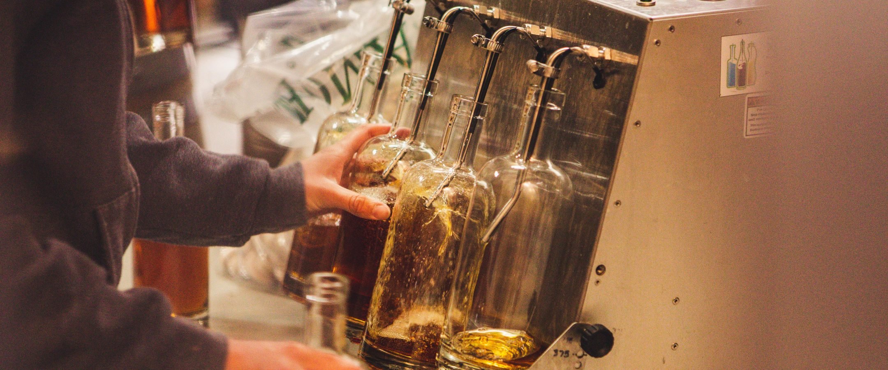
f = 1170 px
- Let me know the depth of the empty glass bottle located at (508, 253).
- 122 centimeters
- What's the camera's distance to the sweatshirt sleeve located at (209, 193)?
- 132 centimeters
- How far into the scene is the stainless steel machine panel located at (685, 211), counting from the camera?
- 119 centimeters
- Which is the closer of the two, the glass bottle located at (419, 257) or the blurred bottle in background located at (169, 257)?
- the glass bottle
